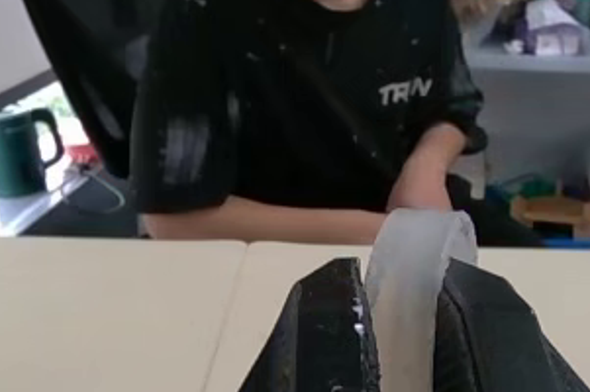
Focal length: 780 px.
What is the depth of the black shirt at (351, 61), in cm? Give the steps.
Actual span ≈ 39.5 cm
Opposite edges: (147, 65), (463, 60)
Span in pixels = √((463 − 147)² + (65 − 60)²) = 316 px
Depth = focal length × actual span / span in pixels = 780 × 39.5 / 316 = 97.5 cm
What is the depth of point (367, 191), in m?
0.952
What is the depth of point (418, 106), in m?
0.964
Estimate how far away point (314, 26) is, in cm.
88.4
